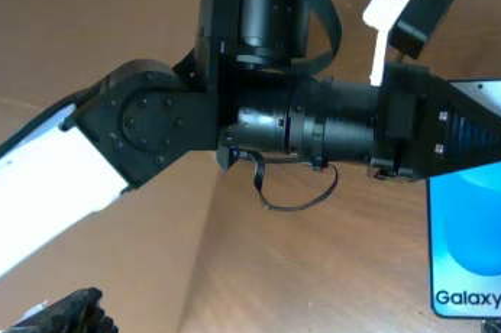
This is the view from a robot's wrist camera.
**Question:** L/R offset to the phone from the tips? No need to be exact.
**Answer:** Maybe 5 inches to the right.

**Question:** What distance along the pointing axis separates the jaws from the phone? No need to be exact.
**Answer:** That'd be 8 inches.

